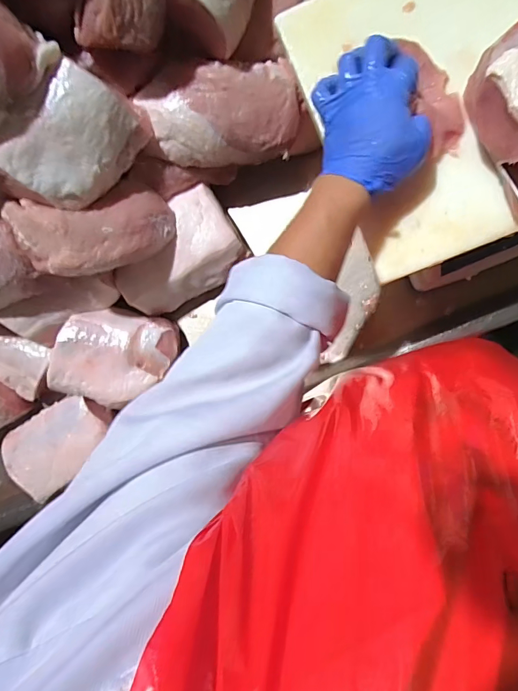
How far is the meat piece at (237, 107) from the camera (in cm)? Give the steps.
Endpoints: (133, 103), (301, 94)
Physical span ≈ 21.3 cm
Apparent span = √((301 - 133)² + (103 - 94)²) = 168 px
Focal length ≈ 410 px
Depth = focal length · physical span / apparent span = 410 · 21.3 / 168 = 52.0 cm
